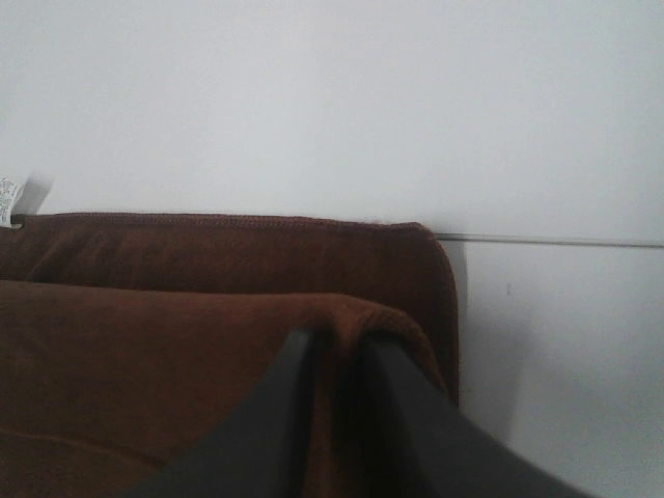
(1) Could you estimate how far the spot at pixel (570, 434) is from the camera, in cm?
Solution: around 16.1 centimetres
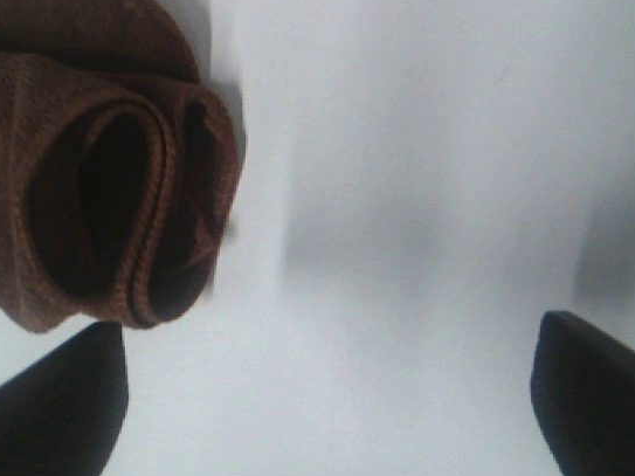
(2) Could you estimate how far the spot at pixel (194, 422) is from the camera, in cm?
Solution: around 19.0 centimetres
